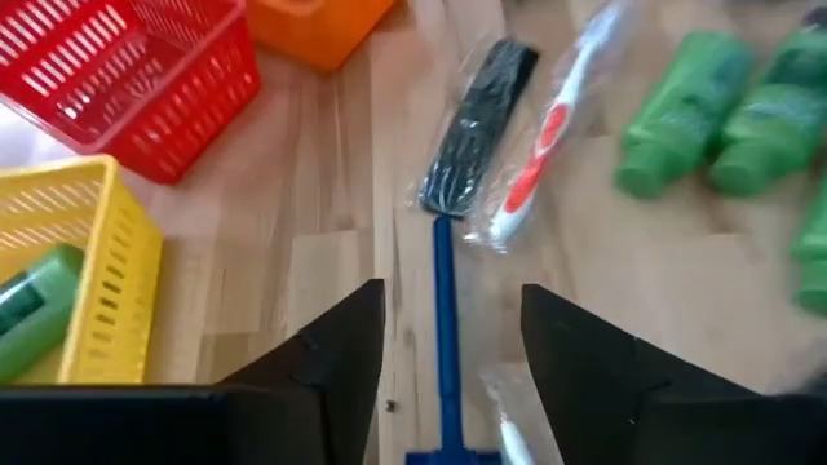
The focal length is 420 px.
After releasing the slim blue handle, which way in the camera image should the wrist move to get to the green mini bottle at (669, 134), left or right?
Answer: Right
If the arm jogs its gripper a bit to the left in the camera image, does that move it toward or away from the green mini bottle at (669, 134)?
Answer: Away from
